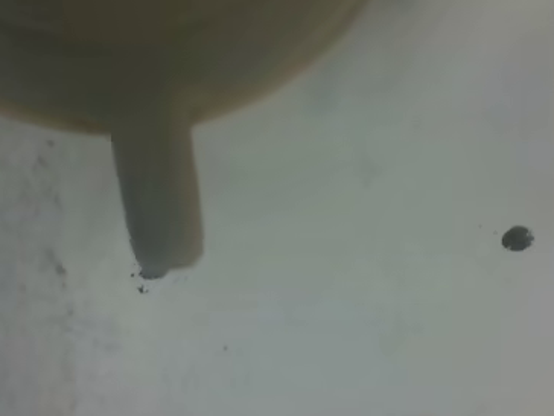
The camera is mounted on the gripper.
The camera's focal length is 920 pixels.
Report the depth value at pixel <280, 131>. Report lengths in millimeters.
I'd say 185 millimeters.
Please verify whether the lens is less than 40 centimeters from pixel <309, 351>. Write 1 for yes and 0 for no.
1
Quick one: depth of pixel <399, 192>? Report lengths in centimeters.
Approximately 19.5 centimeters.
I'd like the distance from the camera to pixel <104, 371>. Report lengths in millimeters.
Roughly 194 millimeters.
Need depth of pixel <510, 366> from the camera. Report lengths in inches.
Approximately 8.4 inches.
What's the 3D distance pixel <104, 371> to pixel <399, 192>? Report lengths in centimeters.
Somewhere around 7.2 centimeters.
